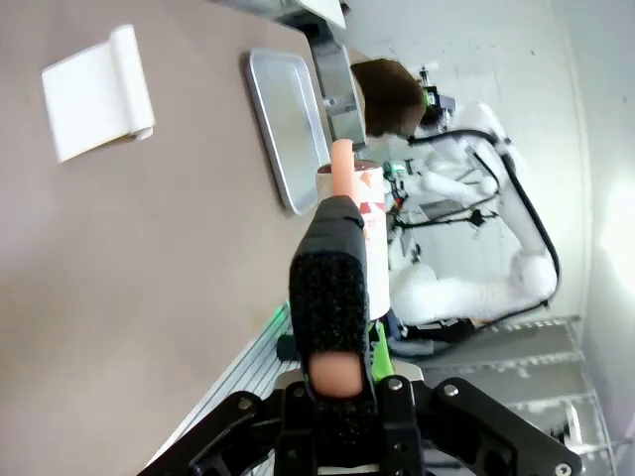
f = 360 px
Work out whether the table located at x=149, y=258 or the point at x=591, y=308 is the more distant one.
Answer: The point at x=591, y=308 is the farther one.
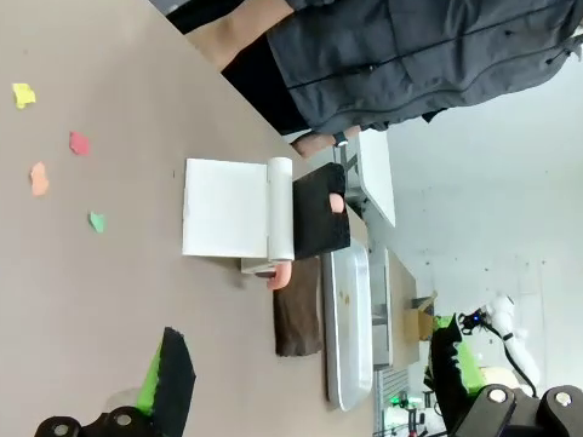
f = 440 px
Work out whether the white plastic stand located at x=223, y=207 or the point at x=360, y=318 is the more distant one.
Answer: The point at x=360, y=318 is the farther one.
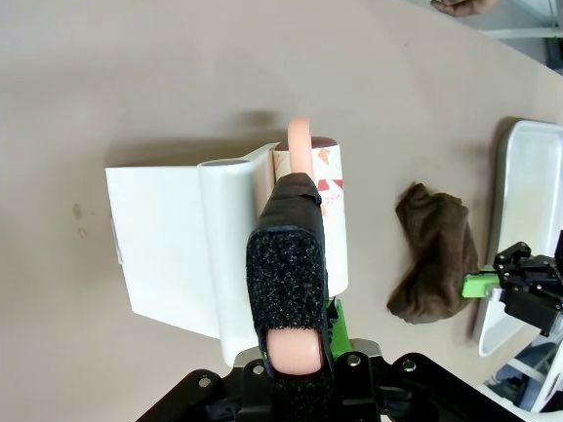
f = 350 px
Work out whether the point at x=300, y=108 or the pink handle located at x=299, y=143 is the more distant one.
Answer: The point at x=300, y=108 is the farther one.
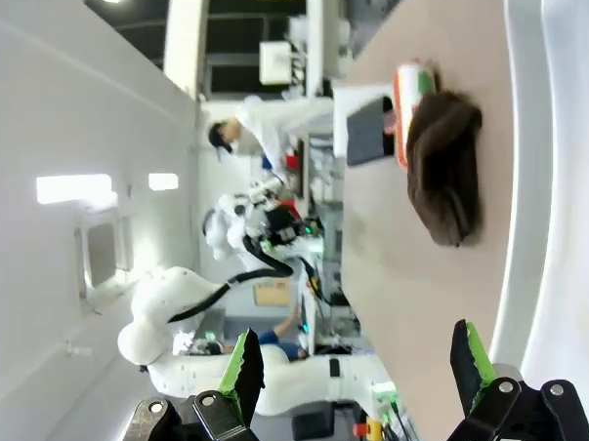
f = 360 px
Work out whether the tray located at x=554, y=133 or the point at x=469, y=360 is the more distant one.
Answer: The tray located at x=554, y=133 is the farther one.
